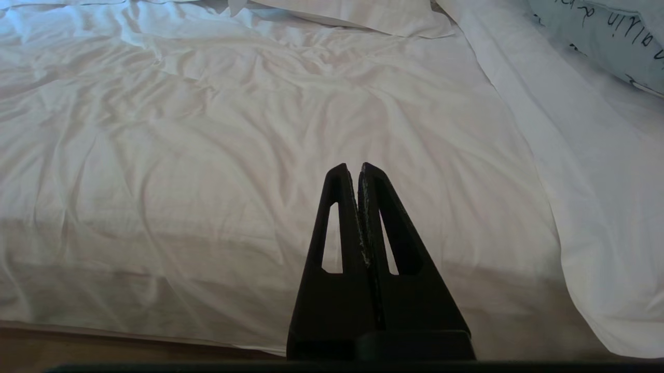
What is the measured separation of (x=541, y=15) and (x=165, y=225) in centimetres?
55.7

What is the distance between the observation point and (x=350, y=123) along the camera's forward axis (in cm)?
46.0

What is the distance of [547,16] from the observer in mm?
444

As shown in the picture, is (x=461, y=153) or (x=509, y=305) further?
(x=461, y=153)

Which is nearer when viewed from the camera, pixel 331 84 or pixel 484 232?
pixel 484 232

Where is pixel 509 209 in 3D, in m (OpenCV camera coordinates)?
(0.194, 0.022, 0.365)

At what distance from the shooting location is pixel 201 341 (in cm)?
48.8

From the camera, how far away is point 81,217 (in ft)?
1.198

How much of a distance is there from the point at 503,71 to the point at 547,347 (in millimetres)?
400

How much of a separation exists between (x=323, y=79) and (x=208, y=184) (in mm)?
282

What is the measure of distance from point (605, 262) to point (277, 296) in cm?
31.9

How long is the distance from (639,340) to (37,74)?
2.766ft

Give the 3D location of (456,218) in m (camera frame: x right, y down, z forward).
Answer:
(0.132, 0.031, 0.356)

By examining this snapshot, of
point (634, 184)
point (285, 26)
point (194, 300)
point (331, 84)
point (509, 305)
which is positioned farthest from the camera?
point (285, 26)

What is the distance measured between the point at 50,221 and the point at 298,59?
44.8cm

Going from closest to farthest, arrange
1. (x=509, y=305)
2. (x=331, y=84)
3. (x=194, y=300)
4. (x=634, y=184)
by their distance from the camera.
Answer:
(x=634, y=184)
(x=509, y=305)
(x=194, y=300)
(x=331, y=84)

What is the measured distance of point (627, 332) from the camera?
25.9 cm

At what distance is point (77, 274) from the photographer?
1.300ft

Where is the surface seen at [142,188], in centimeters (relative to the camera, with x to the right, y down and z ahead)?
(-21.5, -0.1, 37.5)

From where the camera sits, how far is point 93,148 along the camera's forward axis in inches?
16.20

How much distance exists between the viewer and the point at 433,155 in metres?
0.413

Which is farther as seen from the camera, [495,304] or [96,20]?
[96,20]

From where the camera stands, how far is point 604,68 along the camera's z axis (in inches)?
15.05
